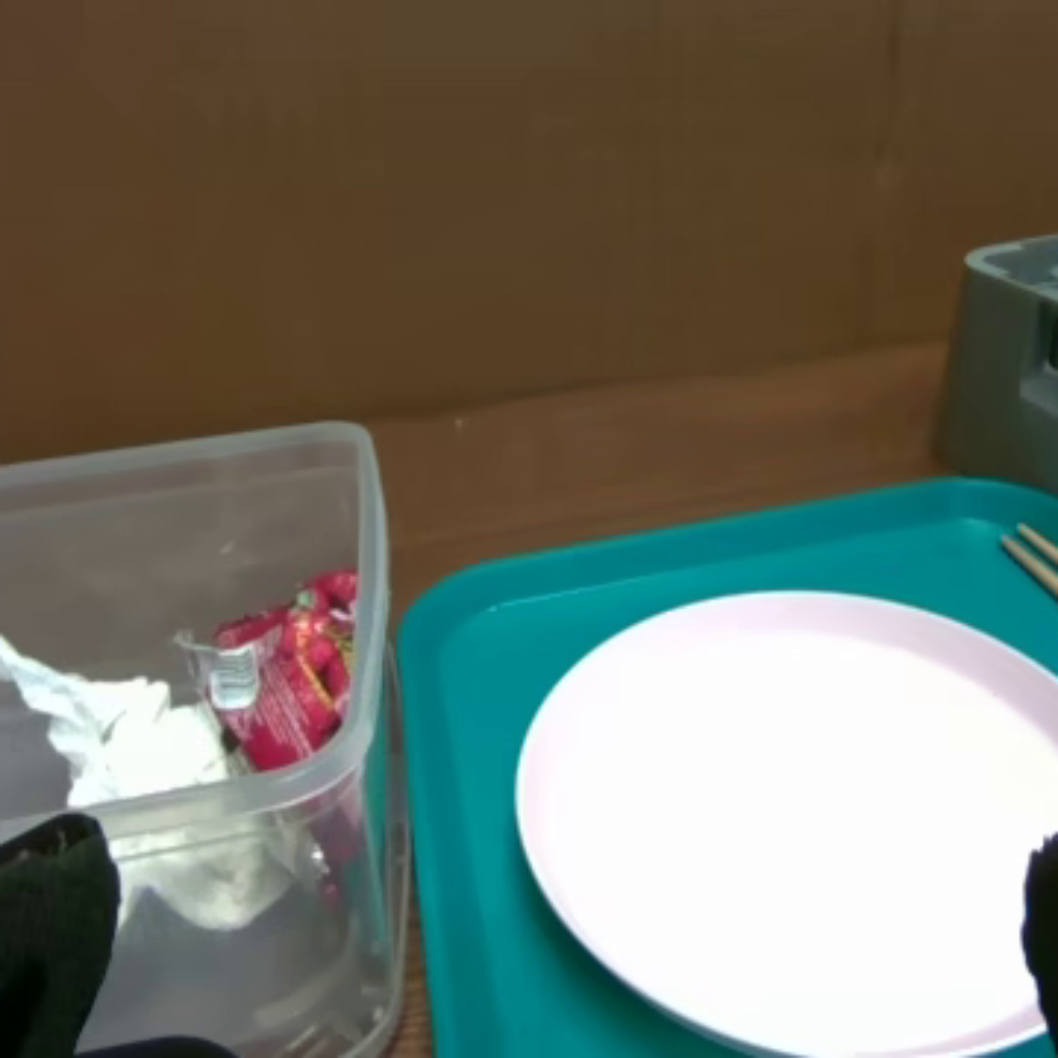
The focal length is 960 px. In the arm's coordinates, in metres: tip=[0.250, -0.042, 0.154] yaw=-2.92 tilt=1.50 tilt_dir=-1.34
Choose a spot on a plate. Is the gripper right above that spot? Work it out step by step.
Plate: pixel (812, 762)
Going straight down, the gripper lands: below the image
Offset right in the image ≈ 0.068 m
Offset up in the image ≈ 0.167 m
Image right, in the arm's axes = (cos(yaw), sin(yaw)) = (cos(-2.92), sin(-2.92)) = (-0.976, -0.220)
Image up, in the arm's axes = (-sin(yaw), cos(yaw)) = (0.220, -0.976)
Move = offset right × image right + offset up × image up = 0.068 × (-0.976, -0.220) + 0.167 × (0.220, -0.976) = (-0.030, -0.178) m
New position = tip + move = (0.250, -0.042) + (-0.030, -0.178) = (0.220, -0.220) m
Distance to move = √((-0.030)² + (-0.178)²) = 0.181 m
Lined up (within 0.02 m)? 0.181 ≥ 0.02, so no
